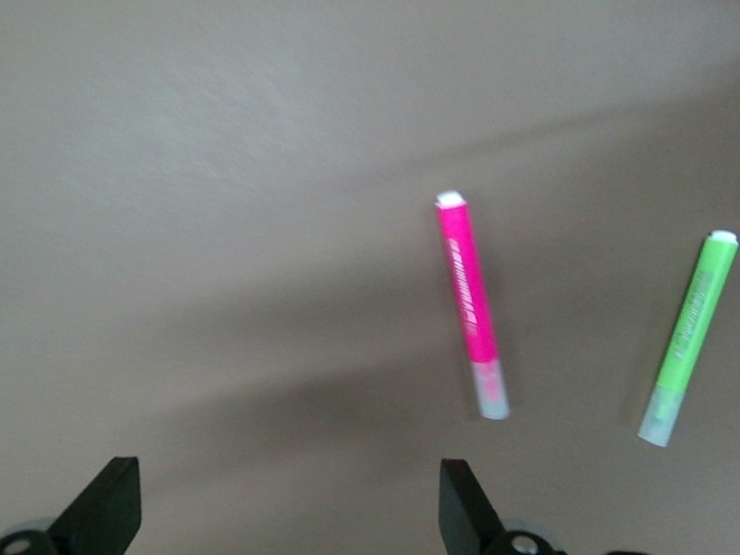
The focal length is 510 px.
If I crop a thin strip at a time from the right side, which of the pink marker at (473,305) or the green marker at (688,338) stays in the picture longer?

the pink marker

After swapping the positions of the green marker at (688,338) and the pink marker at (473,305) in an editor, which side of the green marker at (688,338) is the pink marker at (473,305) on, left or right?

right

